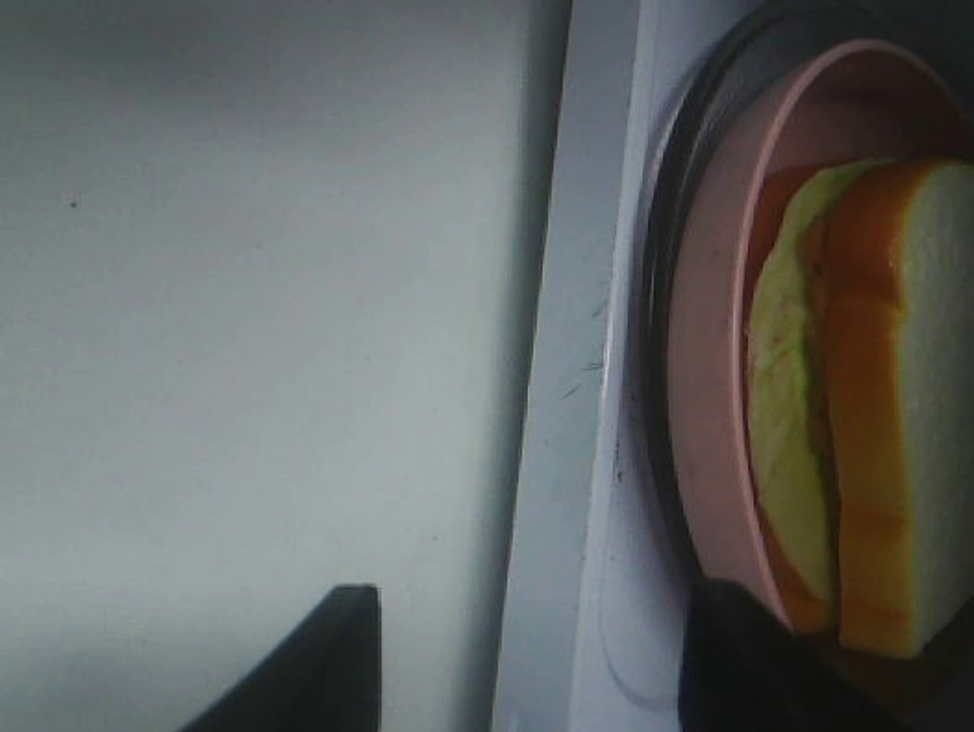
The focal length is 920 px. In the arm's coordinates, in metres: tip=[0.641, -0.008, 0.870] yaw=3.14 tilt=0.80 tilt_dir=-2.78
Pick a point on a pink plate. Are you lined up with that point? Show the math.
Pink plate: at (863, 100)
Spot straight below the gripper: (126, 502)
Error right in the image ≈ 0.213 m
Error up in the image ≈ 0.113 m
Image right, in the arm's axes = (cos(yaw), sin(yaw)) = (cos(3.14), sin(3.14)) = (-1.000, 0.002)
Image up, in the arm's axes = (-sin(yaw), cos(yaw)) = (-0.002, -1.000)
Move = error right × image right + error up × image up = 0.213 × (-1.000, 0.002) + 0.113 × (-0.002, -1.000) = (-0.213, -0.113) m
New position = tip + move = (0.641, -0.008) + (-0.213, -0.113) = (0.428, -0.121) m
Distance to move = √((-0.213)² + (-0.113)²) = 0.241 m
Lined up (within 0.02 m)? 0.241 ≥ 0.02, so no
